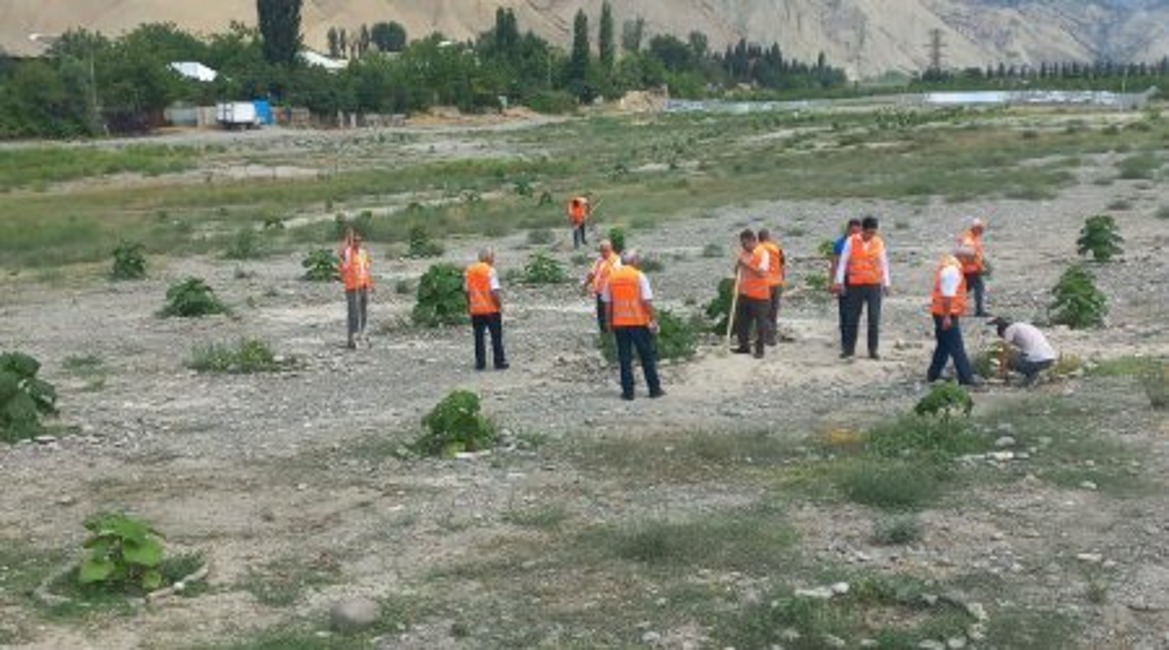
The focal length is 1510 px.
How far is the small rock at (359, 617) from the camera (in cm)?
937.5
